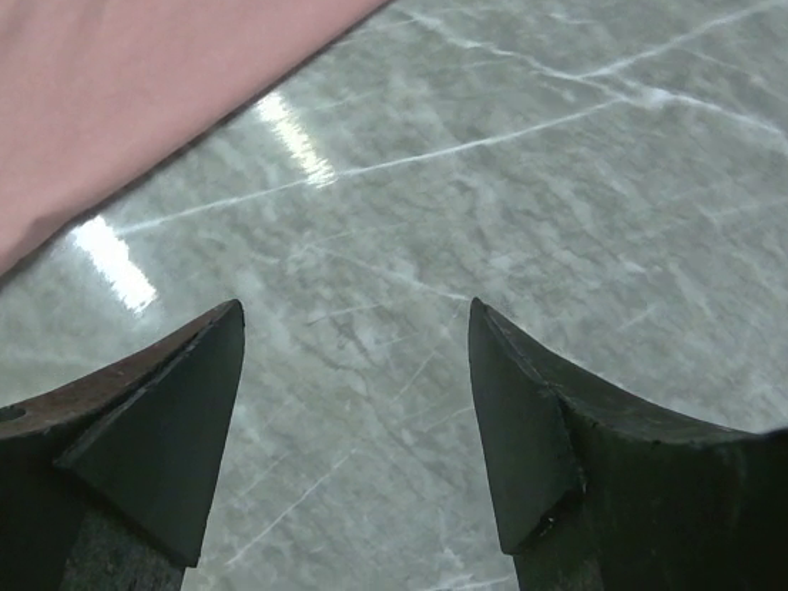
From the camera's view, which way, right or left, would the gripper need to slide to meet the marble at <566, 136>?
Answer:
Right
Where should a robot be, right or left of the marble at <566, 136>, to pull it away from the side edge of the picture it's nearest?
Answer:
Left
